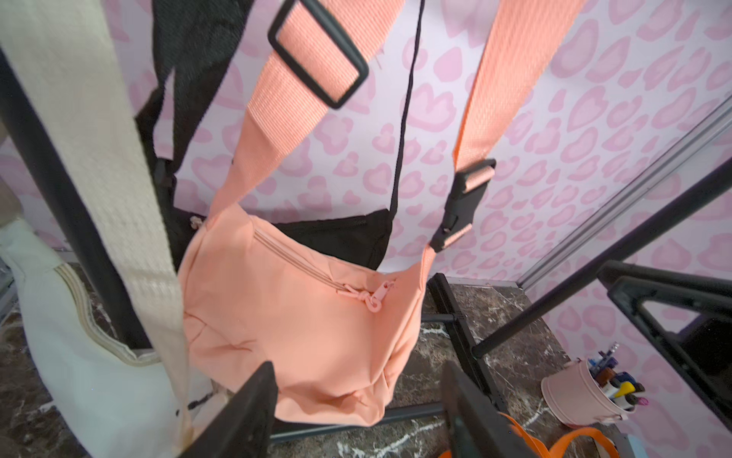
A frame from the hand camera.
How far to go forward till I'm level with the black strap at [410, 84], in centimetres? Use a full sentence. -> Projected onto the approach axis, the distance from the fingertips to the black strap at [410, 84] comes to 36.2 centimetres.
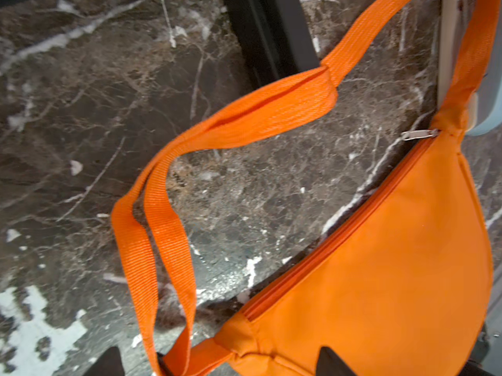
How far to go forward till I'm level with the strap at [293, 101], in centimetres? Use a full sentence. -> Projected onto the approach axis, the distance from the fingertips to the strap at [293, 101] comes to 12.6 centimetres.
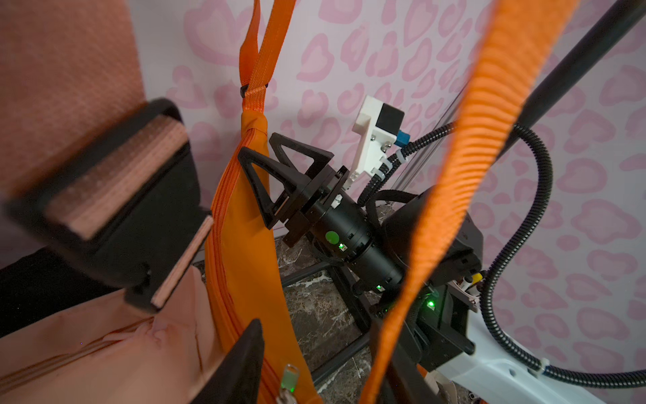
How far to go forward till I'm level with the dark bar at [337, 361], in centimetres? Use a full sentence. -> Projected onto the approach axis, the distance from the fingertips to the dark bar at [337, 361] comes to 16.5 centimetres.
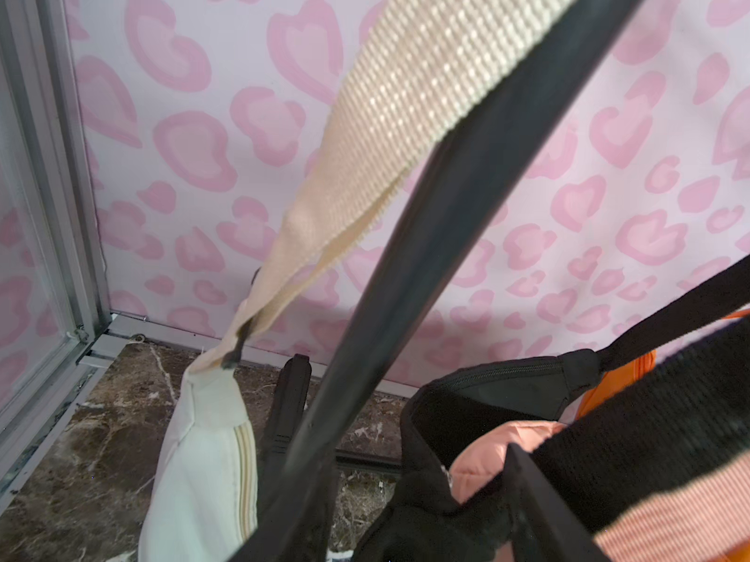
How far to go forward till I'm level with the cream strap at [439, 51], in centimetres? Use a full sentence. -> Projected onto the approach axis, the distance from the fingertips to the cream strap at [439, 51] comes to 0.5 centimetres.
